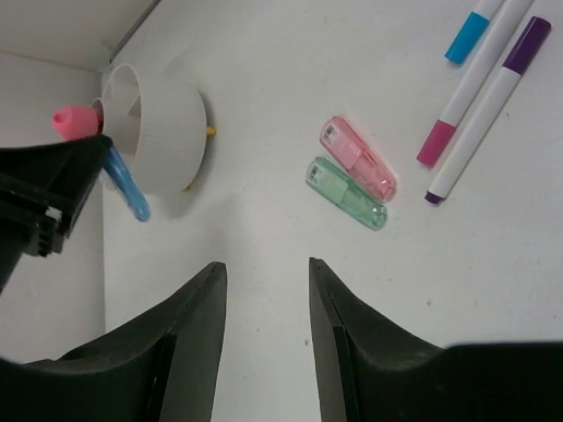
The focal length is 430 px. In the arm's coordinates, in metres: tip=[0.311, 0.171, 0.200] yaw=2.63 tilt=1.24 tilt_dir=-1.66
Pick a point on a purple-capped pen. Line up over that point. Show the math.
Purple-capped pen: pixel (538, 27)
Spot straight below the gripper: (499, 273)
Gap right in the picture ≈ 0.040 m
Gap up in the picture ≈ 0.136 m
Picture right, in the arm's axes = (cos(yaw), sin(yaw)) = (cos(2.63), sin(2.63)) = (-0.872, 0.490)
Picture up, in the arm's axes = (-sin(yaw), cos(yaw)) = (-0.490, -0.872)
Move = gap right · picture right + gap up · picture up = 0.040 · (-0.872, 0.490) + 0.136 · (-0.490, -0.872) = (-0.102, -0.099) m
Target = tip + move = (0.311, 0.171) + (-0.102, -0.099) = (0.209, 0.072) m
Distance to move = √((-0.102)² + (-0.099)²) = 0.142 m
Lined up already (within 0.02 m)? 0.142 ≥ 0.02, so no
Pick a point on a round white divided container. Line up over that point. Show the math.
Round white divided container: pixel (155, 123)
Spot straight below the gripper: (499, 273)
Gap right in the picture ≈ -0.291 m
Gap up in the picture ≈ 0.160 m
Picture right, in the arm's axes = (cos(yaw), sin(yaw)) = (cos(2.63), sin(2.63)) = (-0.872, 0.490)
Picture up, in the arm's axes = (-sin(yaw), cos(yaw)) = (-0.490, -0.872)
Move = gap right · picture right + gap up · picture up = -0.291 · (-0.872, 0.490) + 0.160 · (-0.490, -0.872) = (0.175, -0.282) m
Target = tip + move = (0.311, 0.171) + (0.175, -0.282) = (0.486, -0.111) m
Distance to move = √(0.175² + (-0.282)²) = 0.332 m
Lined up already (within 0.02 m)? 0.332 ≥ 0.02, so no
